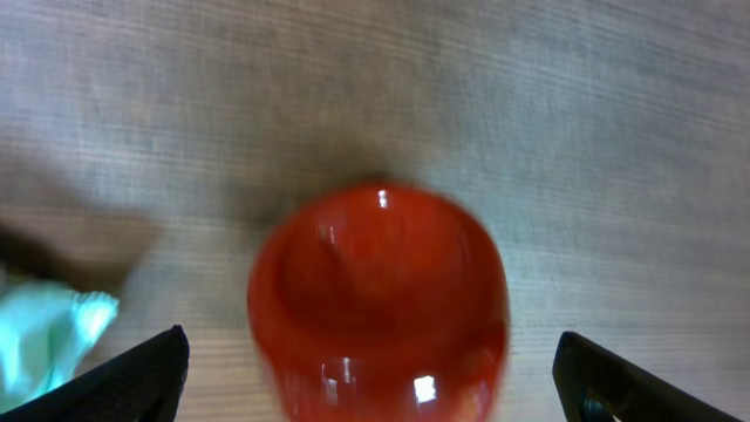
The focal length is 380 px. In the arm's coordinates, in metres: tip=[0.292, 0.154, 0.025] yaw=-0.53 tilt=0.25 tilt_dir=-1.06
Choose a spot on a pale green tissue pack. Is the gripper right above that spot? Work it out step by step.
Pale green tissue pack: pixel (55, 318)
Going straight down, the gripper lands at: (362, 316)
Error right in the picture ≈ -0.074 m
Error up in the picture ≈ 0.009 m
Picture right, in the arm's axes = (cos(yaw), sin(yaw)) = (cos(-0.53), sin(-0.53)) = (0.863, -0.506)
Picture up, in the arm's axes = (-sin(yaw), cos(yaw)) = (0.506, 0.863)
Move = error right × picture right + error up × picture up = -0.074 × (0.863, -0.506) + 0.009 × (0.506, 0.863) = (-0.059, 0.045) m
Goal = tip + move = (0.292, 0.154) + (-0.059, 0.045) = (0.233, 0.199) m
Distance to move = √((-0.059)² + 0.045²) = 0.074 m
Lined up (within 0.02 m)? 0.074 ≥ 0.02, so no
